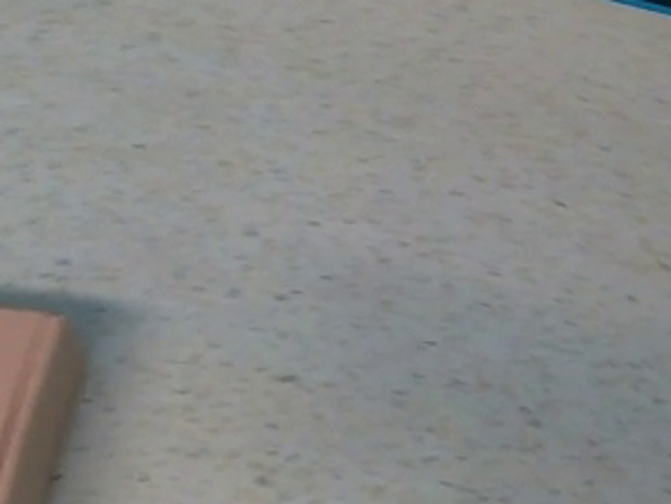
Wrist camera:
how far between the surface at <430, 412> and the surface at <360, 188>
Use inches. 4.6 inches
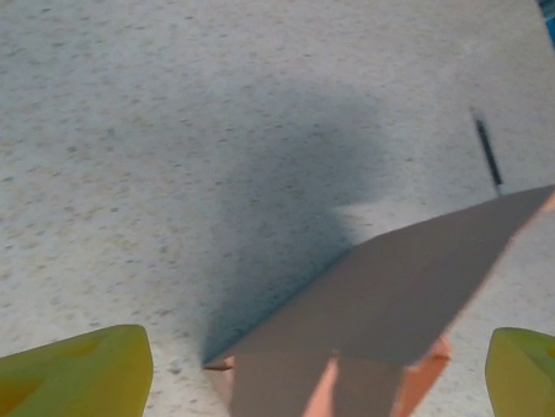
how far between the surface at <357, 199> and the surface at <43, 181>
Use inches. 9.4 inches
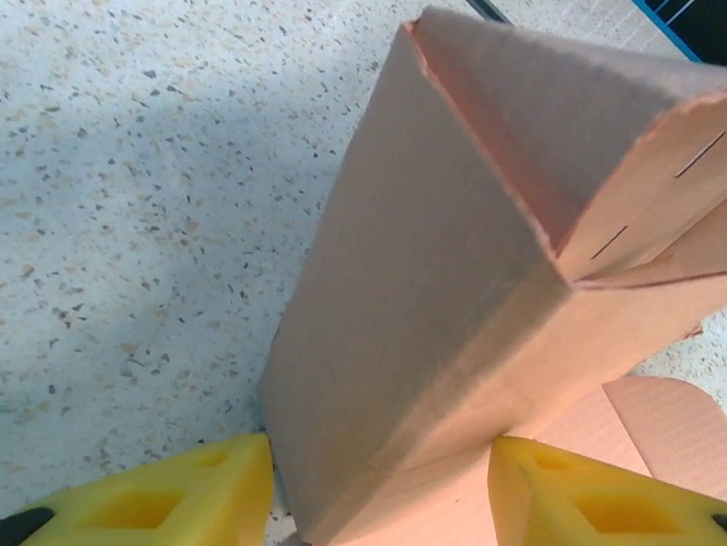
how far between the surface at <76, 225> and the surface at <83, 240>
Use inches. 0.2 inches
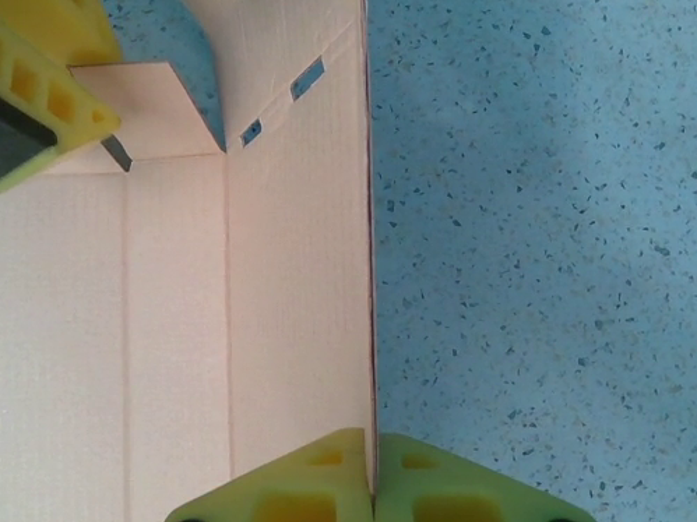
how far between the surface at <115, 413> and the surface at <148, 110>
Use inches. 4.3 inches
